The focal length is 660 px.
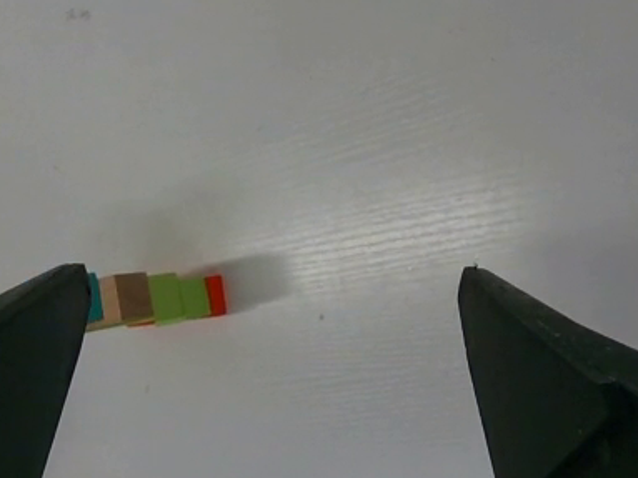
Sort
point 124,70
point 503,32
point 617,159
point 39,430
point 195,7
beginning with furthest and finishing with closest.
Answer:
point 124,70 > point 195,7 > point 503,32 > point 617,159 > point 39,430

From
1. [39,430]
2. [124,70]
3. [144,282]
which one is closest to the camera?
[39,430]

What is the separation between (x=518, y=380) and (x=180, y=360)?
34.5 centimetres

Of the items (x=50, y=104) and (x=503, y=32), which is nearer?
(x=503, y=32)

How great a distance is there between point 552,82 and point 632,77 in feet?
0.114

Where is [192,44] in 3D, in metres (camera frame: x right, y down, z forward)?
(-0.083, -0.127, 0.417)

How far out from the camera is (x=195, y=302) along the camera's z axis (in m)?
0.391

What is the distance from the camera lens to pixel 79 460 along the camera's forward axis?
1.569 ft

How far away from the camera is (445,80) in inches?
13.34

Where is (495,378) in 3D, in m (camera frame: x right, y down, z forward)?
(0.033, 0.026, 0.125)

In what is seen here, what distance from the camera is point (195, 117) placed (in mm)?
417

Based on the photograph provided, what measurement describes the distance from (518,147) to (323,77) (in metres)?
0.118

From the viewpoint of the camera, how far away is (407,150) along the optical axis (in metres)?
0.350

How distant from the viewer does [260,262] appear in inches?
15.64

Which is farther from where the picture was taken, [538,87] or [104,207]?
[104,207]

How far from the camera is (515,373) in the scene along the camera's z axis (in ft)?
0.376

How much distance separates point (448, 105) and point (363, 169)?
0.058 m

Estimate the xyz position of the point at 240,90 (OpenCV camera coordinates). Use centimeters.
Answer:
(-4.9, -9.2, 40.0)

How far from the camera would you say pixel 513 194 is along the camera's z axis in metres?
0.325

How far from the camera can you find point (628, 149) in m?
0.300

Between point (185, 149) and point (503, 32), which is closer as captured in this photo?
point (503, 32)

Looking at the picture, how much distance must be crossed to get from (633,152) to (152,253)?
0.968 ft

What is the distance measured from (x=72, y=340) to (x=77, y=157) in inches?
14.18
